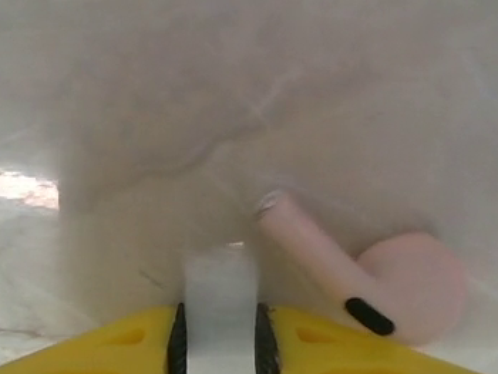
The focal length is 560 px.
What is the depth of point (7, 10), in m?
0.073
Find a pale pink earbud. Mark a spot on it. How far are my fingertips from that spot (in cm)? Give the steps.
Where the fingertips would meet: at (220, 335), depth ~ 9.3 cm
Pale pink earbud: at (403, 289), depth ~ 8.7 cm
Ahead = object depth - fingertip depth = 8.7 - 9.3 = -0.6 cm
Right of the fingertips ~ 2.9 cm
Down from the fingertips ~ -0.9 cm
Straight-line distance = sqrt(ahead**2 + right**2 + down**2) = sqrt((-0.6)**2 + 2.9**2 + (-0.9)**2) = 3.1 cm
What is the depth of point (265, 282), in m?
0.089
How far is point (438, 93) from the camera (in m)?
0.077
